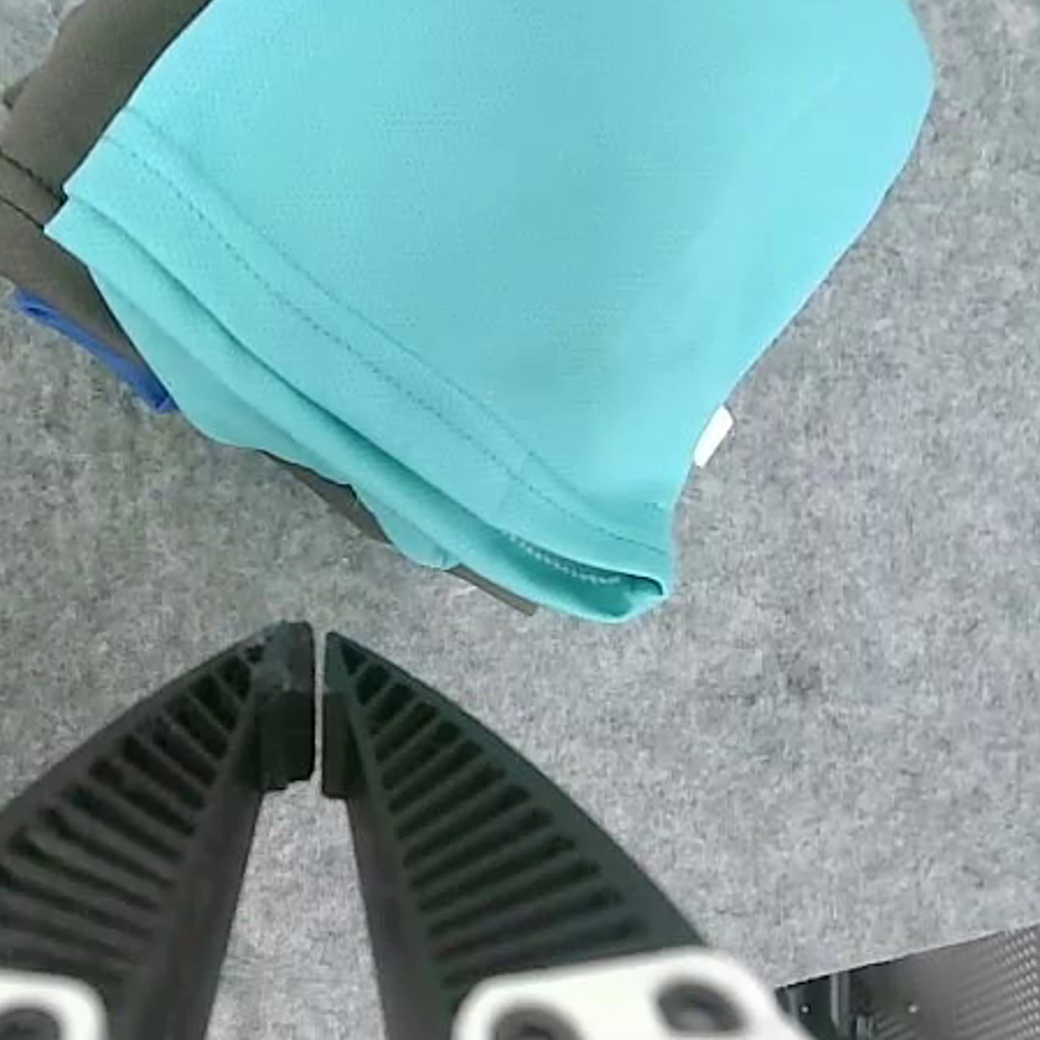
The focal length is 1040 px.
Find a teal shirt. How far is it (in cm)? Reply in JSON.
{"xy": [462, 207], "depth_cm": 19.6}
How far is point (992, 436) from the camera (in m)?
0.337
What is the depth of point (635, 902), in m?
0.090
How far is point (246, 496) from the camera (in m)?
0.275
